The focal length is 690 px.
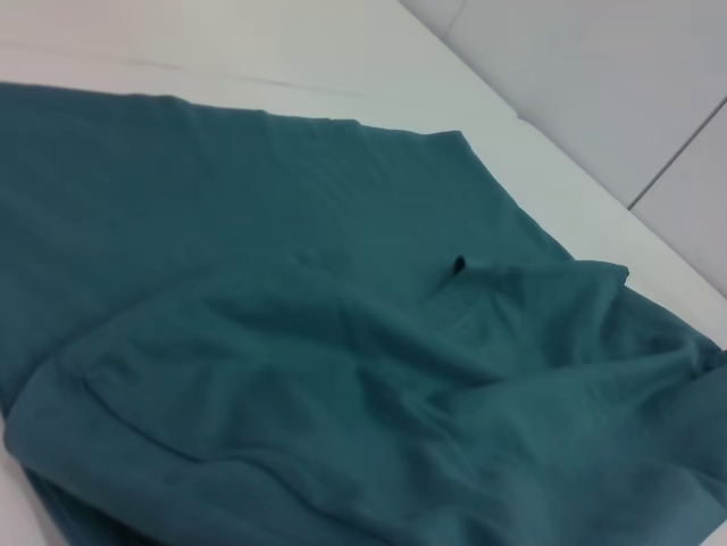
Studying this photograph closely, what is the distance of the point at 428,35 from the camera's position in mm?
1042

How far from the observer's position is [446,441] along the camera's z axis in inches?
14.34

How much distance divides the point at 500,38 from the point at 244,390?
0.829 metres

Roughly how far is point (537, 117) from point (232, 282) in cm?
71.8

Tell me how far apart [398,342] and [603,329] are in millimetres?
234

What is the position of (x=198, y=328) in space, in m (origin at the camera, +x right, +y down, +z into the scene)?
(-0.077, 0.025, 0.340)

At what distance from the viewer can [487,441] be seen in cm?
38.4

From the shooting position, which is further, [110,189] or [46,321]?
[110,189]

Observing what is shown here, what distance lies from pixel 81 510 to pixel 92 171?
0.676ft

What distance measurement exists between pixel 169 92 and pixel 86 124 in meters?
0.099

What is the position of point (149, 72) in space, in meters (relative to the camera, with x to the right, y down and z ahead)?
(-0.152, -0.151, 0.513)

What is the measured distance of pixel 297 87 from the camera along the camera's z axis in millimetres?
638

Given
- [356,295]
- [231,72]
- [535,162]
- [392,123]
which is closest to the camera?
[356,295]

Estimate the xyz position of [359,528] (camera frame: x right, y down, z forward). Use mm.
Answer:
(1, 107, 296)

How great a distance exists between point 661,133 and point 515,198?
283 millimetres

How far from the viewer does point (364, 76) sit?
2.477ft

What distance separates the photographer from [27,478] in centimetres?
25.1

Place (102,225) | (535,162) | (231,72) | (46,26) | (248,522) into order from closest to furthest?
1. (248,522)
2. (102,225)
3. (46,26)
4. (231,72)
5. (535,162)

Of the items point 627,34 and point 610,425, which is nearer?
point 610,425

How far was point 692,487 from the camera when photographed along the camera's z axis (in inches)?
17.06

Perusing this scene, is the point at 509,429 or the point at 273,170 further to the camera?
the point at 273,170

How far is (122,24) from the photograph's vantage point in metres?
0.547

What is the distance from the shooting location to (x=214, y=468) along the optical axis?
28.1cm
